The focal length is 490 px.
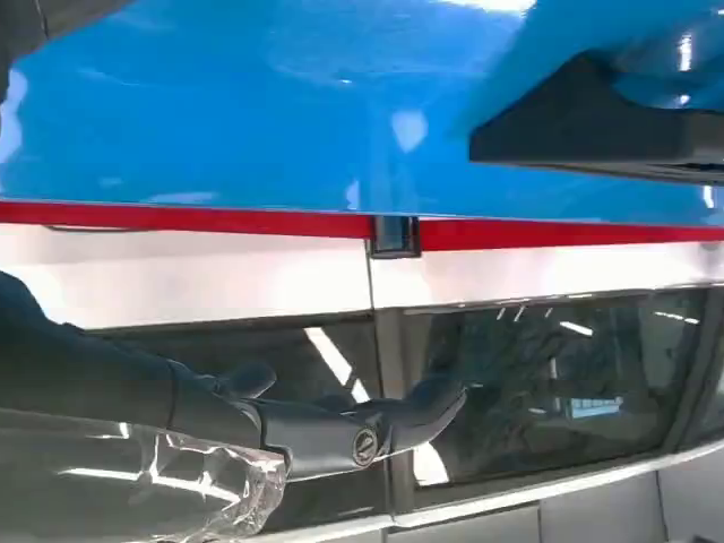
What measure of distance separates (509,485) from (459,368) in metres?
0.38

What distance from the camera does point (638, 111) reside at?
0.24 metres

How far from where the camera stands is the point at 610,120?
0.844ft

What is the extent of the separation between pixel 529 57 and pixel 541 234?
495 millimetres

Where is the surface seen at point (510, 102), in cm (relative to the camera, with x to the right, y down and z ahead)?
(9.6, -11.0, 32.5)

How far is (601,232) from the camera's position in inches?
30.31

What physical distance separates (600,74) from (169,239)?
0.61 metres

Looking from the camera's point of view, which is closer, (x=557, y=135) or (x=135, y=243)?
(x=557, y=135)

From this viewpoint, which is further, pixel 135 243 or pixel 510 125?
pixel 135 243

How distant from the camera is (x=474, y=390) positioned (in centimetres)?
102.1

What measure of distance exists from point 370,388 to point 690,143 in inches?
29.38

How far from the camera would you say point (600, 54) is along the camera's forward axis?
0.918ft

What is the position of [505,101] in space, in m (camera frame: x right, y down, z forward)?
(0.092, -0.110, 0.323)

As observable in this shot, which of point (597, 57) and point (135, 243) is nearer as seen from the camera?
point (597, 57)

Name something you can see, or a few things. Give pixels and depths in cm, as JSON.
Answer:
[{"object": "dark slab", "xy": [643, 130], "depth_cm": 24.1}]

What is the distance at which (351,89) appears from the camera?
0.30m

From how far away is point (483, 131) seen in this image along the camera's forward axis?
355 millimetres

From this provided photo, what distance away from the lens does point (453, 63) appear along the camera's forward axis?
0.914 feet
